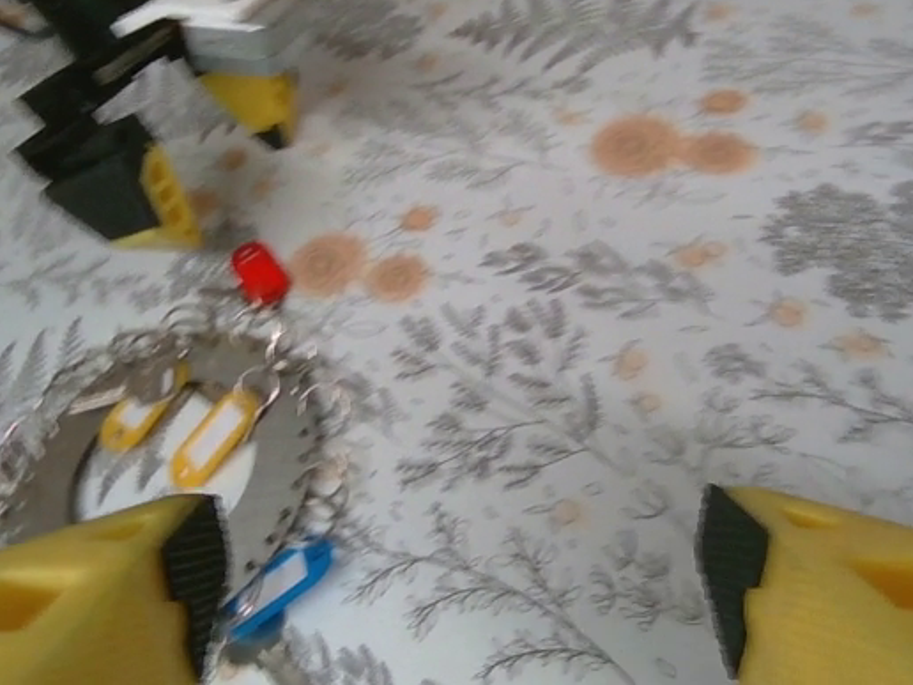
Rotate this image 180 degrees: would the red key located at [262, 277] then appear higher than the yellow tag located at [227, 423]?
no

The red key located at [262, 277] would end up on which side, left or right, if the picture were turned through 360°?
left

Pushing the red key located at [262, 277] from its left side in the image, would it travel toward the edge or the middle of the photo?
the middle

